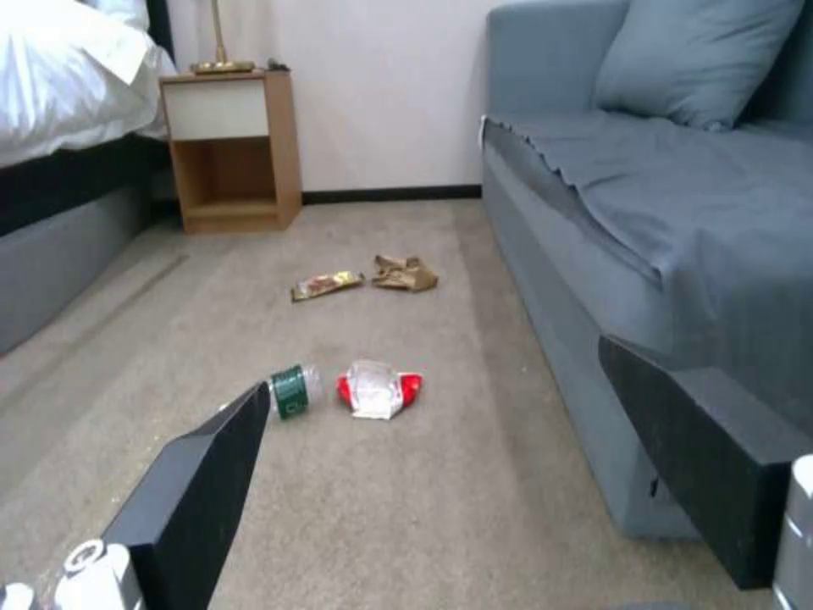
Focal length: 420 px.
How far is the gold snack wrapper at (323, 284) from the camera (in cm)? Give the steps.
Actual size ≈ 19.9 cm
Endpoints: (291, 293), (363, 274)
Size in the image = √((363 − 291)² + (293 − 274)²) = 74 px
Distance from the camera = focal length × actual size / size in the image = 420 × 19.9 / 74 = 112.9 cm
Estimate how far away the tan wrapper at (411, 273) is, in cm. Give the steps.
Actual size ≈ 17.3 cm
Endpoints: (376, 269), (438, 277)
Size in the image = √((438 − 376)² + (277 − 269)²) = 63 px
Distance from the camera = focal length × actual size / size in the image = 420 × 17.3 / 63 = 115.3 cm
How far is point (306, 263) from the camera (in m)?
1.325
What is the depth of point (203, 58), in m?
1.714
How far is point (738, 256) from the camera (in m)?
0.379
